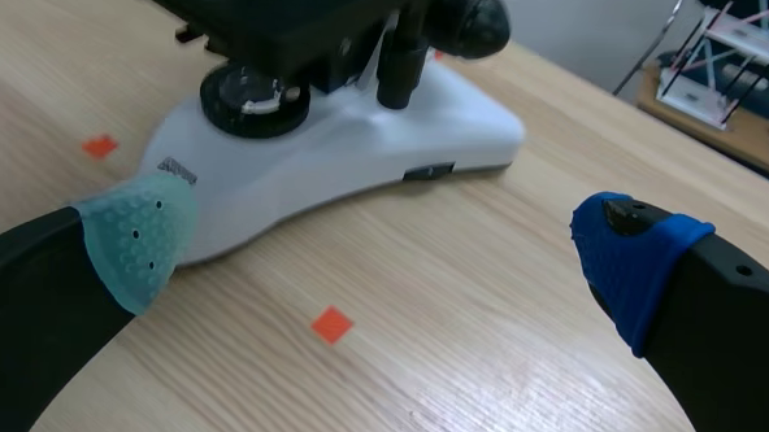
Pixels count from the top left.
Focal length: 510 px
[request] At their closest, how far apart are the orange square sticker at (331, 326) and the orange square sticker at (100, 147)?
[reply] 0.19 m
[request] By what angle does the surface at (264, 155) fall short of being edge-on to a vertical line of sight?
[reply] 65°
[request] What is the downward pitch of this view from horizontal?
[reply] 52°
